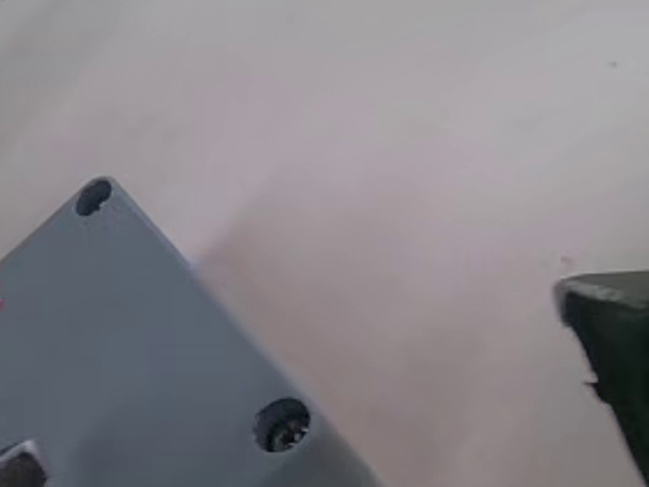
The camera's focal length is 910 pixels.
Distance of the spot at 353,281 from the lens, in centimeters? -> It's about 18.4 cm away.
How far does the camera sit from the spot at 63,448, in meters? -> I'd estimate 0.115 m.
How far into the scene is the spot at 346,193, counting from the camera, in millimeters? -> Roughly 201 mm.
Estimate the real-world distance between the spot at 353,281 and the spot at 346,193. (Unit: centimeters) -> Approximately 2.5 cm.
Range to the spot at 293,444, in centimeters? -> 10.7 cm.
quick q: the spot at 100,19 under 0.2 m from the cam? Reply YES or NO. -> NO
